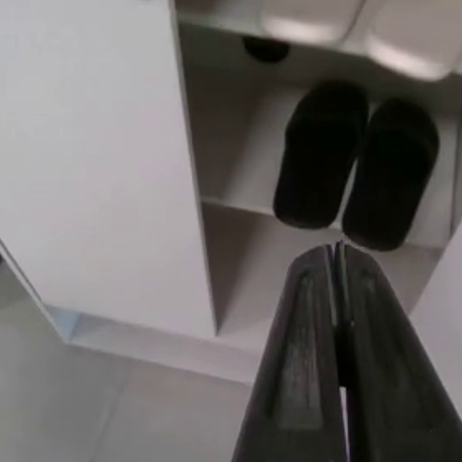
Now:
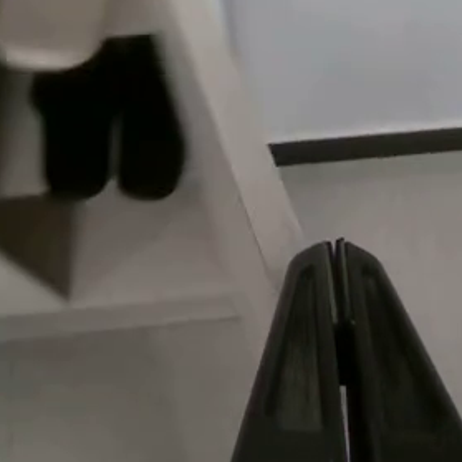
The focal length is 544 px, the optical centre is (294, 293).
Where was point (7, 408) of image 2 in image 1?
[109, 419]
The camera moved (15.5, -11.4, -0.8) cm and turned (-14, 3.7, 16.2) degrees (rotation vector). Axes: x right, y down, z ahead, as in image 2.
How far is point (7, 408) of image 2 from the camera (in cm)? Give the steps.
Same point in image 1: (109, 419)
Lens distortion: small
Corrected for the turn = (109, 419) rotated by (14, -3.7, -16.2) degrees = (101, 337)
Disparity in x = 101 - 7 = 94 px
Pixels from centre = 101 - 294 = -193 px
Depth = (focal length * move right - pixels from centre * move ahead) / disparity = (544 * 15.5 - (-193) * (-0.8)) / 94 = (8432 - 154.4) / 94 = 8277.6 / 94 = 88.1 cm
